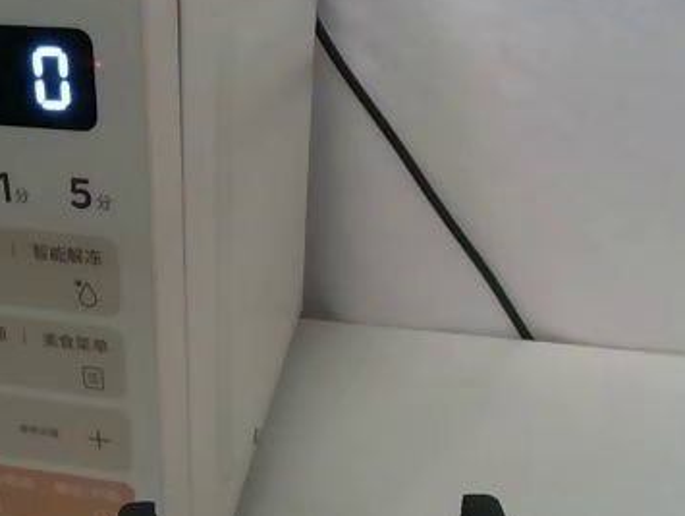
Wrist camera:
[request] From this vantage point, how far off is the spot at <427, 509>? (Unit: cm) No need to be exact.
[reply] 37 cm
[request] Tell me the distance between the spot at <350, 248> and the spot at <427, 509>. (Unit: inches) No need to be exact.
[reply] 8 in
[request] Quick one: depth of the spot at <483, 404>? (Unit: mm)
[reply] 449 mm
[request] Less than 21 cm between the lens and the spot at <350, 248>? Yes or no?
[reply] No
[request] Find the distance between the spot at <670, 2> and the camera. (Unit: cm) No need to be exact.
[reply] 42 cm
